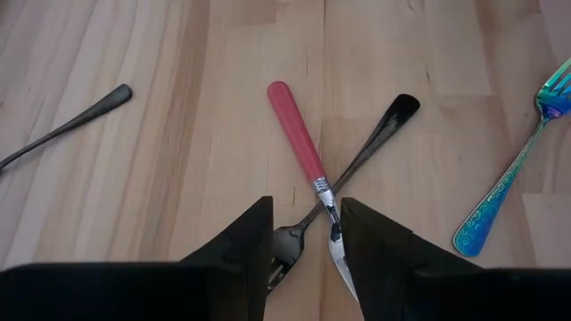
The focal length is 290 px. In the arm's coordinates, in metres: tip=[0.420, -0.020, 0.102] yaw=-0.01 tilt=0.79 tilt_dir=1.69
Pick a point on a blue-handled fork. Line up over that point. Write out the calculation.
Blue-handled fork: pixel (551, 97)
Spot straight below the gripper: (322, 251)
Error right in the picture ≈ 0.179 m
Error up in the picture ≈ 0.107 m
Picture right, in the arm's axes = (cos(yaw), sin(yaw)) = (cos(-0.01), sin(-0.01)) = (1.000, -0.010)
Picture up, in the arm's axes = (-sin(yaw), cos(yaw)) = (0.010, 1.000)
Move = error right × picture right + error up × picture up = 0.179 × (1.000, -0.010) + 0.107 × (0.010, 1.000) = (0.180, 0.105) m
Target = tip + move = (0.420, -0.020) + (0.180, 0.105) = (0.600, 0.085) m
Length of the move = √(0.180² + 0.105²) = 0.208 m
Lined up to begin with (within 0.02 m)? 0.208 ≥ 0.02, so no
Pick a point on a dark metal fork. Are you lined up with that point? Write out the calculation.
Dark metal fork: pixel (288, 245)
Spot straight below the gripper: (322, 251)
Error right in the picture ≈ -0.022 m
Error up in the picture ≈ 0.003 m
Picture right, in the arm's axes = (cos(yaw), sin(yaw)) = (cos(-0.01), sin(-0.01)) = (1.000, -0.010)
Picture up, in the arm's axes = (-sin(yaw), cos(yaw)) = (0.010, 1.000)
Move = error right × picture right + error up × picture up = -0.022 × (1.000, -0.010) + 0.003 × (0.010, 1.000) = (-0.022, 0.003) m
Target = tip + move = (0.420, -0.020) + (-0.022, 0.003) = (0.398, -0.017) m
Length of the move = √((-0.022)² + 0.003²) = 0.022 m
Lined up (within 0.02 m)? 0.022 ≥ 0.02, so no
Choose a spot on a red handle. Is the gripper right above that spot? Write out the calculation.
Red handle: pixel (280, 94)
Spot straight below the gripper: (322, 251)
Error right in the picture ≈ -0.027 m
Error up in the picture ≈ 0.128 m
Picture right, in the arm's axes = (cos(yaw), sin(yaw)) = (cos(-0.01), sin(-0.01)) = (1.000, -0.010)
Picture up, in the arm's axes = (-sin(yaw), cos(yaw)) = (0.010, 1.000)
Move = error right × picture right + error up × picture up = -0.027 × (1.000, -0.010) + 0.128 × (0.010, 1.000) = (-0.026, 0.128) m
Target = tip + move = (0.420, -0.020) + (-0.026, 0.128) = (0.394, 0.108) m
Length of the move = √((-0.026)² + 0.128²) = 0.131 m
Lined up (within 0.02 m)? 0.131 ≥ 0.02, so no
